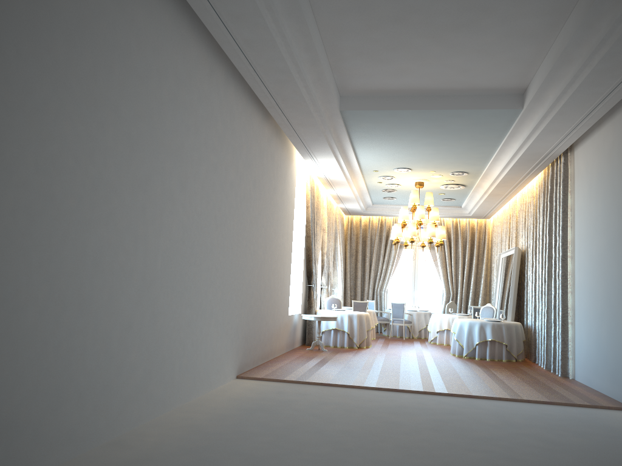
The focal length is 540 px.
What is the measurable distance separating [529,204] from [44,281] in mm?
11694

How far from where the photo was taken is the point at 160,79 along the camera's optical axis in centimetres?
524

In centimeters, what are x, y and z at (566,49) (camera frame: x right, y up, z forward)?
(299, 215, 631)

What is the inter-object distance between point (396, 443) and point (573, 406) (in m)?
3.50

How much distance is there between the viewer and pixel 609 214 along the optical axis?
8.05m

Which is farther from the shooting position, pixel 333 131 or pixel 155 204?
pixel 333 131

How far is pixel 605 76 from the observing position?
6.51m

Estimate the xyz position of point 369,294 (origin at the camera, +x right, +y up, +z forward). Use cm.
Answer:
(201, -214, 1869)

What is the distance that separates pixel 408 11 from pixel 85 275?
4551 millimetres

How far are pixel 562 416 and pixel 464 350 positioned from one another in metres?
5.57

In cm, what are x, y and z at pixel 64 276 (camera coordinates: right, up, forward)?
(-177, -31, 387)

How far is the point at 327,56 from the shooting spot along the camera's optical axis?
7484mm

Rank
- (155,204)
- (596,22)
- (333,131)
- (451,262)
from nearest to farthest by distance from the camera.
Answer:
(155,204)
(596,22)
(333,131)
(451,262)

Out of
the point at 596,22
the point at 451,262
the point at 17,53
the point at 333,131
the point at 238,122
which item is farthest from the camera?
the point at 451,262

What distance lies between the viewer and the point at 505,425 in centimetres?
583

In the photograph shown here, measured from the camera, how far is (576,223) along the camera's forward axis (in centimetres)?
960

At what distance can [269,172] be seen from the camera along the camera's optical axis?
9435 mm

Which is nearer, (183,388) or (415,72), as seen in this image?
(183,388)

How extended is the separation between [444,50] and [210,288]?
172 inches

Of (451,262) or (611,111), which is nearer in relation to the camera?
(611,111)

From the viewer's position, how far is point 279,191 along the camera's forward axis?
10194 mm

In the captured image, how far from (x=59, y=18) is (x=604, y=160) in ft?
25.7

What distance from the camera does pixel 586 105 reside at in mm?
7488
